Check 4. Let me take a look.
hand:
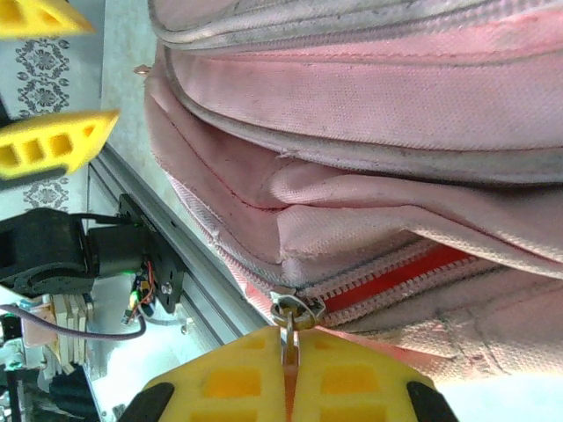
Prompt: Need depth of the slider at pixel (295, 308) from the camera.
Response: 8.8 centimeters

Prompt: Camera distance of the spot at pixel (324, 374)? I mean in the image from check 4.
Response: 6.9 centimeters

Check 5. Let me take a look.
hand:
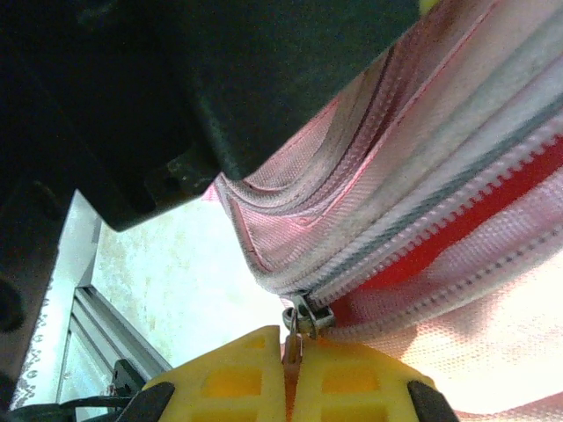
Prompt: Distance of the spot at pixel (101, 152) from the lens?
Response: 5.0 centimeters

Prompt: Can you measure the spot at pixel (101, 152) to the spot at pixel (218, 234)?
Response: 26.1 centimeters

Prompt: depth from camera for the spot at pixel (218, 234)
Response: 30.8 centimeters

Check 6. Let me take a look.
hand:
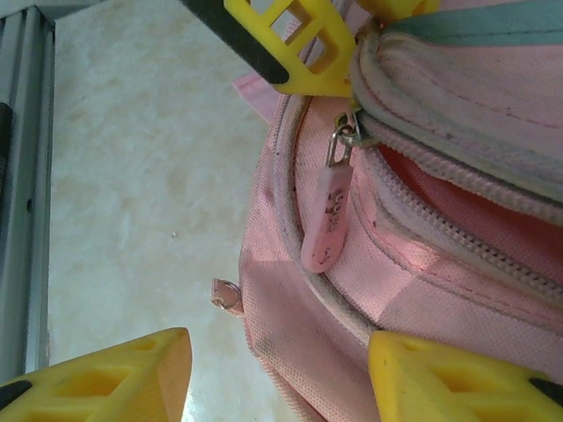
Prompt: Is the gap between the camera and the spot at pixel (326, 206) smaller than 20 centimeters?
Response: Yes

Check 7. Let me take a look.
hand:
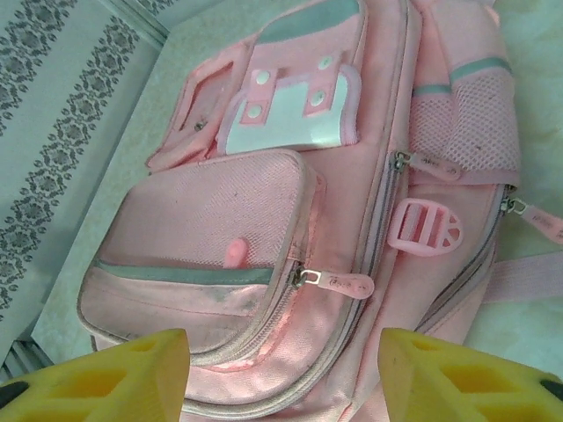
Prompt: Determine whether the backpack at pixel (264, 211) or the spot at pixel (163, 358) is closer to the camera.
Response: The spot at pixel (163, 358)

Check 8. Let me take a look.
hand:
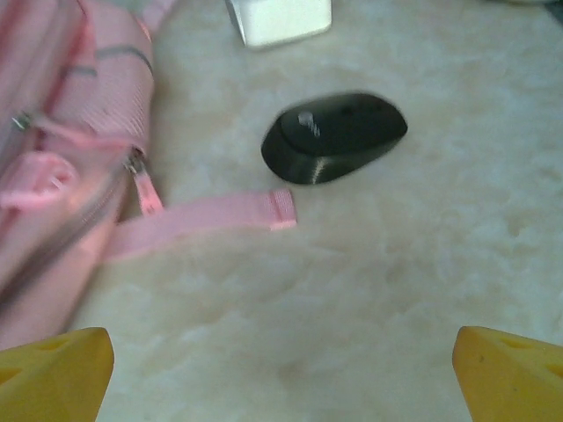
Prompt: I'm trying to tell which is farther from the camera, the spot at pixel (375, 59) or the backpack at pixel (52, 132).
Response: The spot at pixel (375, 59)

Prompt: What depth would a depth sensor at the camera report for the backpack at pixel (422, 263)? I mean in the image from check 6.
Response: 8.3 centimeters

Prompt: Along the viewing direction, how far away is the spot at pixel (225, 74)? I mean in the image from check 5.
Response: 4.4 centimeters

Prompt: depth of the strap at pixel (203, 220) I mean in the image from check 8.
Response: 21.8 centimeters

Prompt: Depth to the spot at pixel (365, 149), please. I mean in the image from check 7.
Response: 22.6 centimeters

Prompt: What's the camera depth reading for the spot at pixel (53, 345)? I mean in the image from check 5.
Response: 56.0 centimeters

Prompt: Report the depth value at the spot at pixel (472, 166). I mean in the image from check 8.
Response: 22.0 centimeters

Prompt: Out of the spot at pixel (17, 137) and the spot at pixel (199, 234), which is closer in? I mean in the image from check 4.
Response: The spot at pixel (17, 137)

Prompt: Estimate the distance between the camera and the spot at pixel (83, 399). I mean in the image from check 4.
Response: 168.6 centimeters

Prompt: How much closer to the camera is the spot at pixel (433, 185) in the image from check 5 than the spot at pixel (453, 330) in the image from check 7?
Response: 13.9 centimeters

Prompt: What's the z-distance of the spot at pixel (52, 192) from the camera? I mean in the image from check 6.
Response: 26.6 centimeters

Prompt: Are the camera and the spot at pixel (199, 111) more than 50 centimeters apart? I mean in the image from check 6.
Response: No

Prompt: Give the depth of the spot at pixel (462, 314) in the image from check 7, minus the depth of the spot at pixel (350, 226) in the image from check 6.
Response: 10.8 centimeters

